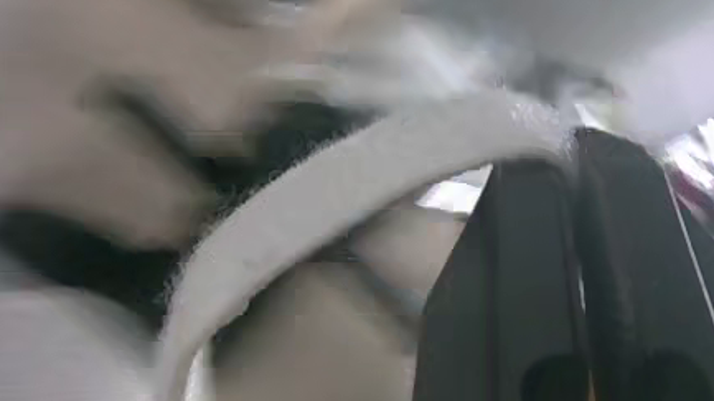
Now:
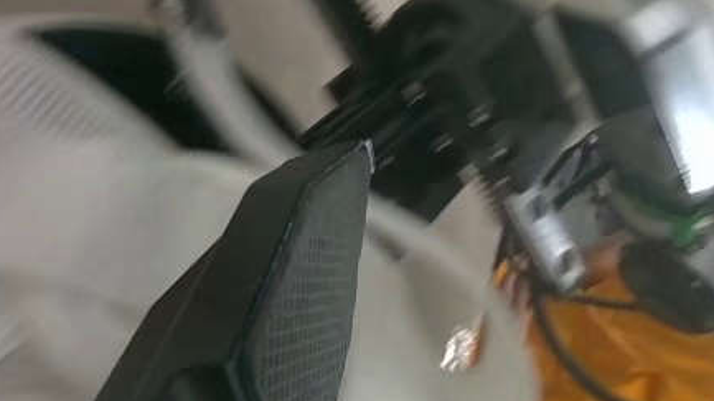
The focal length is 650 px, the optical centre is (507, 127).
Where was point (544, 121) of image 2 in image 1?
hidden
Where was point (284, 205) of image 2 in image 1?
on the gripper
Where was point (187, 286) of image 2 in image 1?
on the gripper
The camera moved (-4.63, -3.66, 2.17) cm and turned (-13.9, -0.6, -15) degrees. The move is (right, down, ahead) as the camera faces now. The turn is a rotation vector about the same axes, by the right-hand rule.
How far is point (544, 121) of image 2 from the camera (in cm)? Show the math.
In image 1: hidden, so can't triangulate
Depth by eye ≈ 16.0 cm
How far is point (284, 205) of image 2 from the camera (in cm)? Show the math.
In image 1: it moves with the camera, so can't triangulate
Depth by eye ≈ 7.3 cm
